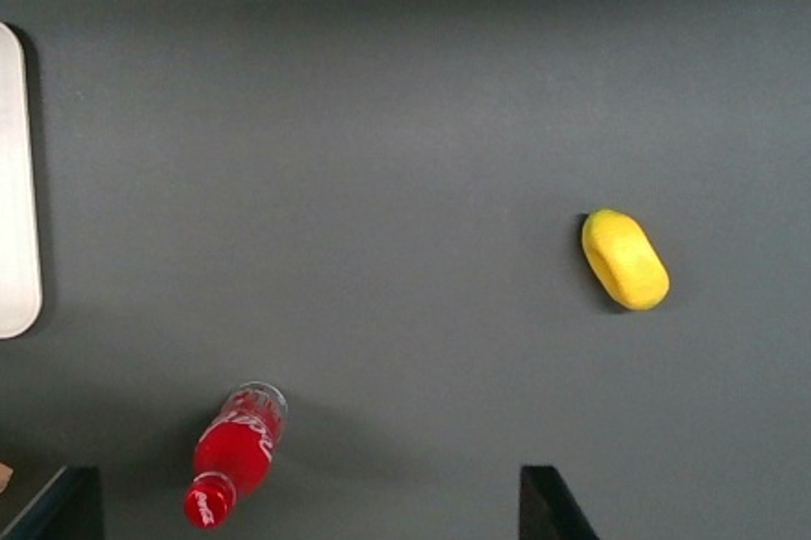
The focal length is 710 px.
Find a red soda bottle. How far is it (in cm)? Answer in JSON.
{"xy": [235, 448], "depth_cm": 47.7}
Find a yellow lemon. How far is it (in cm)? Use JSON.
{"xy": [620, 253], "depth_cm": 53.6}
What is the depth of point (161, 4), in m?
0.59
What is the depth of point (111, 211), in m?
0.60
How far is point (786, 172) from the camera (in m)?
0.58
